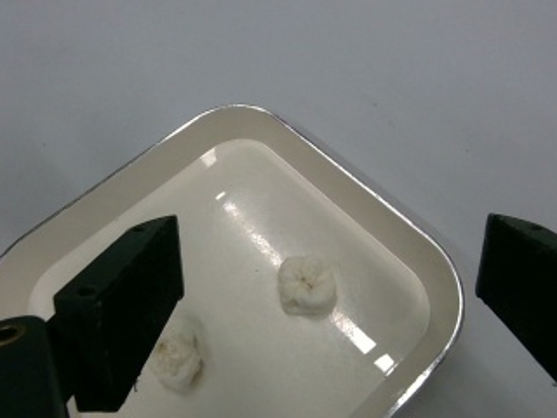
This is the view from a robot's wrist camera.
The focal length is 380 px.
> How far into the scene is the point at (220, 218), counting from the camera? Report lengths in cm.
Around 17.9 cm.
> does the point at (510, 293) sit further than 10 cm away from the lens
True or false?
False.
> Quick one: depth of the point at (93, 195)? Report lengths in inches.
Around 7.0 in.
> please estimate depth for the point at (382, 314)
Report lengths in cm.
Around 14.3 cm.
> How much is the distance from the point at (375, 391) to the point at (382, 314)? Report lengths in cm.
Around 2.7 cm.
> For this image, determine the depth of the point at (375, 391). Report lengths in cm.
Around 12.9 cm.
